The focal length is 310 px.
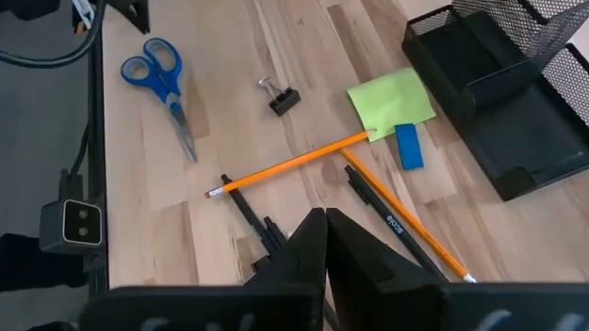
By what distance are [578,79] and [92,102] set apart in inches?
21.17

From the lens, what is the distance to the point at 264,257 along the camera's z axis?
0.295 metres

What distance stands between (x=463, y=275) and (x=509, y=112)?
6.79 inches

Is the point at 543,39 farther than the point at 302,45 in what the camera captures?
No

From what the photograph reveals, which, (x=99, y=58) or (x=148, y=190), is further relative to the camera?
(x=99, y=58)

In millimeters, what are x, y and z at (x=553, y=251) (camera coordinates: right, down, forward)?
(223, 74, 257)

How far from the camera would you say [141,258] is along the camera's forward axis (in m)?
0.316

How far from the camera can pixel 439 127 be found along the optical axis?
31.5 centimetres

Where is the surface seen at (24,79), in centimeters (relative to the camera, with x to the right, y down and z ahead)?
(-147.6, -47.1, 168.7)

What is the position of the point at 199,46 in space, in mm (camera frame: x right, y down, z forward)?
(-127, -159, 411)

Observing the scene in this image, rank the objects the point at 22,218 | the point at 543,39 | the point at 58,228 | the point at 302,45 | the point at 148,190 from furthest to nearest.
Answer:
the point at 22,218 → the point at 302,45 → the point at 148,190 → the point at 58,228 → the point at 543,39

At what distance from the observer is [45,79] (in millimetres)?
1661

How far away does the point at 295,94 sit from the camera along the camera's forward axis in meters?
0.345

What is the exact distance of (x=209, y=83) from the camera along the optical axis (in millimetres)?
385

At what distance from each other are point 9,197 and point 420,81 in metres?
1.813

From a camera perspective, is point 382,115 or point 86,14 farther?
point 86,14

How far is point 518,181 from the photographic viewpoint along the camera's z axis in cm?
24.9

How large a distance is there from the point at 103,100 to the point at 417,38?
15.40 inches

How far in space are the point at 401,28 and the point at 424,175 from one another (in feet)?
0.621

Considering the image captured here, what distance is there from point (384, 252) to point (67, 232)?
1.043 feet

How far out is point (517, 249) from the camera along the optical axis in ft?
0.859

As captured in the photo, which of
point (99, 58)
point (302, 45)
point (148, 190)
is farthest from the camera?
point (99, 58)

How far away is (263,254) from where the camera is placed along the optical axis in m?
0.297
